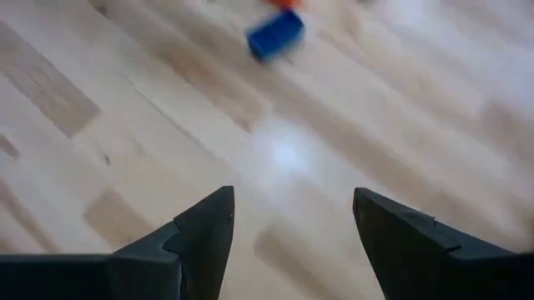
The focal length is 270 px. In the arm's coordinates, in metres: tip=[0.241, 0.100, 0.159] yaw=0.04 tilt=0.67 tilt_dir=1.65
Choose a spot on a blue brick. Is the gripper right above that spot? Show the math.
Blue brick: pixel (274, 36)
Spot straight below the gripper: (287, 221)
Gap right in the image ≈ -0.013 m
Gap up in the image ≈ 0.206 m
Image right, in the arm's axes = (cos(yaw), sin(yaw)) = (cos(0.04), sin(0.04)) = (0.999, 0.040)
Image up, in the arm's axes = (-sin(yaw), cos(yaw)) = (-0.040, 0.999)
Move = gap right × image right + gap up × image up = -0.013 × (0.999, 0.040) + 0.206 × (-0.040, 0.999) = (-0.021, 0.205) m
Goal = tip + move = (0.241, 0.100) + (-0.021, 0.205) = (0.220, 0.305) m
Length of the move = √((-0.021)² + 0.205²) = 0.206 m
Lined up (within 0.02 m)? 0.206 ≥ 0.02, so no
